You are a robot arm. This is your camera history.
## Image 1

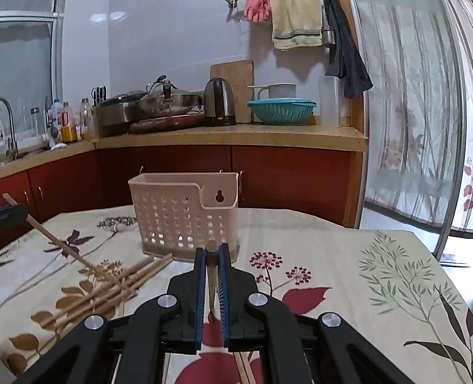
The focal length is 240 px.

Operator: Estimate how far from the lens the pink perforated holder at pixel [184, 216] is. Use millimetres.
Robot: 374 millimetres.
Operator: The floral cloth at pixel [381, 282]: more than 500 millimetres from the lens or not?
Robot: No.
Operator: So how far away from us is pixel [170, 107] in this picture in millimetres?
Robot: 1008 millimetres.
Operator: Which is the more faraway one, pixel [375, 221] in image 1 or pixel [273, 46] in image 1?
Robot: Pixel [375, 221] in image 1.
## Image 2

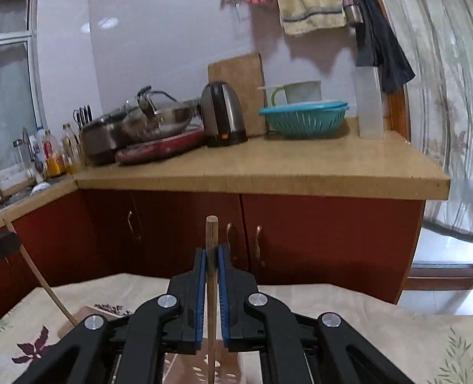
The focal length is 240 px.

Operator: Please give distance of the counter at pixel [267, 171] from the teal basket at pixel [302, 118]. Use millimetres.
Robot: 302 millimetres.
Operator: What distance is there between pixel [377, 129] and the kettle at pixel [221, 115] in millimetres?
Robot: 492 millimetres.
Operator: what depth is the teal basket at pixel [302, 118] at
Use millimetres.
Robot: 647 millimetres.
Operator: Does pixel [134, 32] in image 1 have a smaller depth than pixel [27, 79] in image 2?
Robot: No.
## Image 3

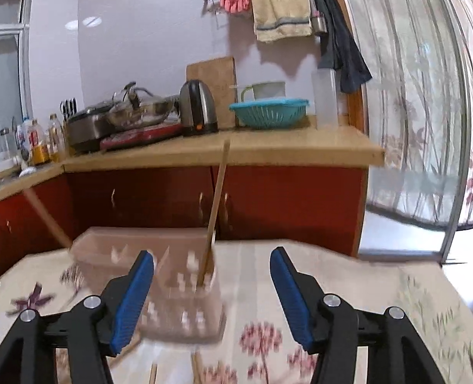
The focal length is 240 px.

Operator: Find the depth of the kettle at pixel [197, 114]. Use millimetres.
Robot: 853 millimetres.
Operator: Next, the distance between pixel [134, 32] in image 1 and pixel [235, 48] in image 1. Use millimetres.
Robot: 857 millimetres.
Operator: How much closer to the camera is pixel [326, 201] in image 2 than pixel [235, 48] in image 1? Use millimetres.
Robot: 736 millimetres.
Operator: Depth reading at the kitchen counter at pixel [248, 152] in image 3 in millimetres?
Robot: 524 millimetres.
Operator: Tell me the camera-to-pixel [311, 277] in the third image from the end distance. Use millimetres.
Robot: 347 millimetres.
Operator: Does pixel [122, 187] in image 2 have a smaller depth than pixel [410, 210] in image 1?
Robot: Yes.
